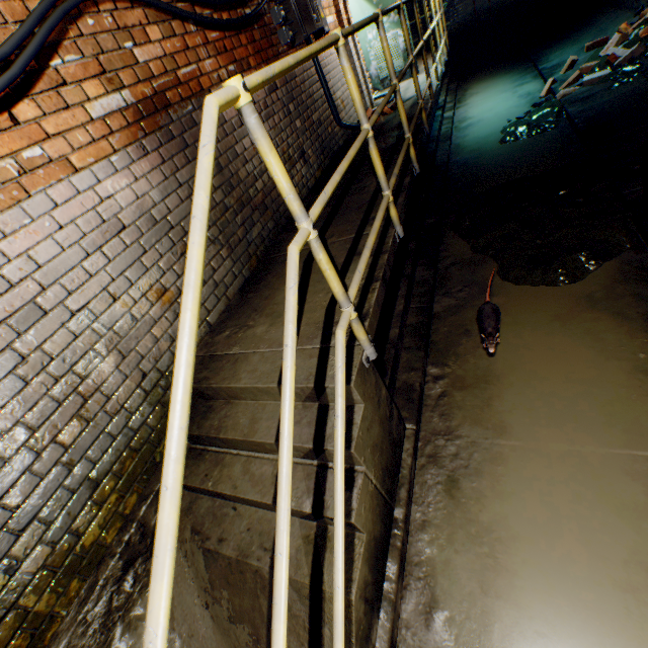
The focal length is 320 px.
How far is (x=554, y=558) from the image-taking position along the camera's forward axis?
1578 millimetres

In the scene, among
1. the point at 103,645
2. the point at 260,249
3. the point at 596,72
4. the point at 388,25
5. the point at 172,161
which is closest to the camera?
the point at 103,645

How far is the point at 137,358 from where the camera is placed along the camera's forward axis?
2.09m

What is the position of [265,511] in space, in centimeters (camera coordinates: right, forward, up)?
(-33, 185, -107)

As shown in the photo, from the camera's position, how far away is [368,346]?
1724 millimetres

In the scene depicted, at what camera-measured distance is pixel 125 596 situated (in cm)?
180

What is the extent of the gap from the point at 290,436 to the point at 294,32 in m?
4.91

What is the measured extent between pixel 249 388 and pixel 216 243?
4.70 feet

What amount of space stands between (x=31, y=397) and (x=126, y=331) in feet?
1.88

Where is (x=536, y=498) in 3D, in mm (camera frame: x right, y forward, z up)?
(1160, 1772, -955)

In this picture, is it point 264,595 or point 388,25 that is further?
point 388,25

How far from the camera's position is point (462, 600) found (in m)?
1.61

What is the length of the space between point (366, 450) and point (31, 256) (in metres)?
1.97

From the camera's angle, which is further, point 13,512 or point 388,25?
point 388,25

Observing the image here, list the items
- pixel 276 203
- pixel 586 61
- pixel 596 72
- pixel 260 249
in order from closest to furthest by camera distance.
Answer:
pixel 260 249
pixel 276 203
pixel 596 72
pixel 586 61

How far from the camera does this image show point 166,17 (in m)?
2.46

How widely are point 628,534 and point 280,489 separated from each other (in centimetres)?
172

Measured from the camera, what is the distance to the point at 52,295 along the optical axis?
5.65 ft

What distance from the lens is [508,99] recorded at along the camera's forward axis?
6.48 m

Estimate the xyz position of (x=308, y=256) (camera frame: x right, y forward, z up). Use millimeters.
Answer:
(-137, 2834, 589)

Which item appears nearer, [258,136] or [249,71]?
[258,136]

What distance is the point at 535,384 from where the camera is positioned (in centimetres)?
222

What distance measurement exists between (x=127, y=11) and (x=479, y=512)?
153 inches
